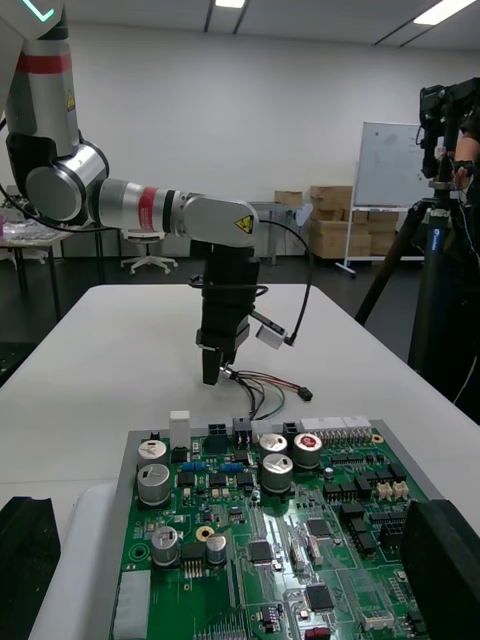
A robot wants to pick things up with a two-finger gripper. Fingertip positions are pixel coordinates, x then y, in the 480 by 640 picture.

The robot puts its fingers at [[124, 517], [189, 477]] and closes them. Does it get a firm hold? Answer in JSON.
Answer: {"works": true}

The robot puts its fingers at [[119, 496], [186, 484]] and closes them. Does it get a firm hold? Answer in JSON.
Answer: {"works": true}

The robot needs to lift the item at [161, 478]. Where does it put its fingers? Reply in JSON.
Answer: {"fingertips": [[118, 497], [189, 486]]}

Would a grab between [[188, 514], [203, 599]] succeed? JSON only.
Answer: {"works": true}

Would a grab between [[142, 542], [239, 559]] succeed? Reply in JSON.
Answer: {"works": true}

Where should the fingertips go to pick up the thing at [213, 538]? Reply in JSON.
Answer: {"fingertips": [[187, 515], [193, 597]]}

